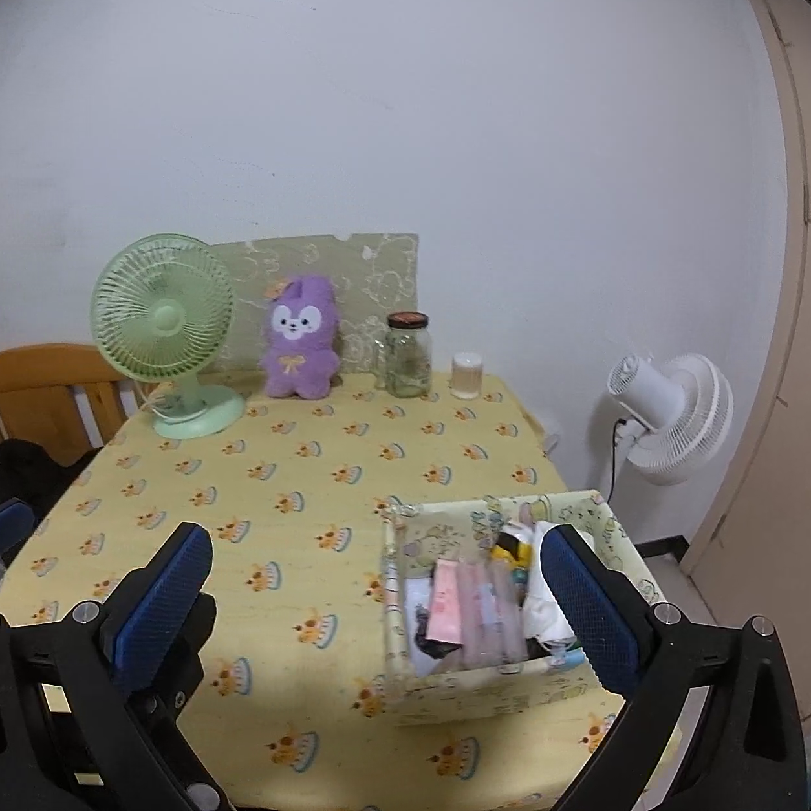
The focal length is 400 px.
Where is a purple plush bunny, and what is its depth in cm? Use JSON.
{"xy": [301, 363], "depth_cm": 68.0}
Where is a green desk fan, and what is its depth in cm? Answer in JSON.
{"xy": [164, 299], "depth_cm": 45.7}
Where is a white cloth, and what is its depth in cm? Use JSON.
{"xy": [545, 620], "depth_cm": 22.5}
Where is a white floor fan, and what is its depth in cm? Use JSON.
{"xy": [681, 404], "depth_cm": 61.8}
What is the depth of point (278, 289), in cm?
69.7
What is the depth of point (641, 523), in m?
1.051
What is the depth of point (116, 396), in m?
0.809
